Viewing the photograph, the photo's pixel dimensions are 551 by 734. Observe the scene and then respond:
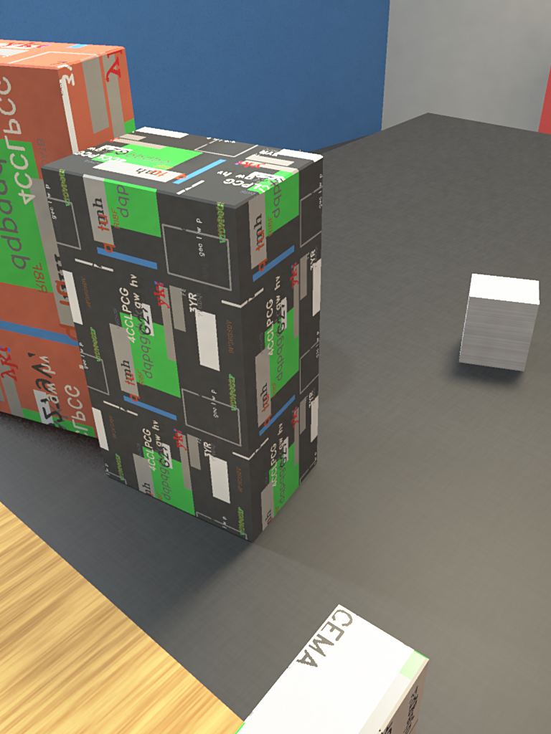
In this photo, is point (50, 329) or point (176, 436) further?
point (50, 329)

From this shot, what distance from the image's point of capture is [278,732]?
17.0 centimetres

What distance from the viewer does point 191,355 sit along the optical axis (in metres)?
0.28

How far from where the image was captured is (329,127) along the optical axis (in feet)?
12.11

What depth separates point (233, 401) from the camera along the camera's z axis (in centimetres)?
28.6

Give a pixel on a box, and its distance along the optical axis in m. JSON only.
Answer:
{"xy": [196, 315], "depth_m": 0.272}

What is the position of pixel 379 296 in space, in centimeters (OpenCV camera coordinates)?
(8.1, -5.5, 53.4)

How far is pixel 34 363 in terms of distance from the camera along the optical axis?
1.256ft

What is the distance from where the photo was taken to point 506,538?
0.33 metres

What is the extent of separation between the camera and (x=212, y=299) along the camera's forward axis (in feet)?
0.86

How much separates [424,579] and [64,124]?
25.5cm

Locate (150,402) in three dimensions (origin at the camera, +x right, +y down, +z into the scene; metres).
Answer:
(-0.058, 0.016, 0.317)

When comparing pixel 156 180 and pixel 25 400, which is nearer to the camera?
pixel 156 180

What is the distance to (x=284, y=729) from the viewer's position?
6.70 inches

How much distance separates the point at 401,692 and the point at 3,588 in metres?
0.21

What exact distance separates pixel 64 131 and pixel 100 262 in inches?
2.34

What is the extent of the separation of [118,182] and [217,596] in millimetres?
182

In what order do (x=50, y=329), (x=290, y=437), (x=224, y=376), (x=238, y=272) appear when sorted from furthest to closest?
(x=50, y=329) → (x=290, y=437) → (x=224, y=376) → (x=238, y=272)
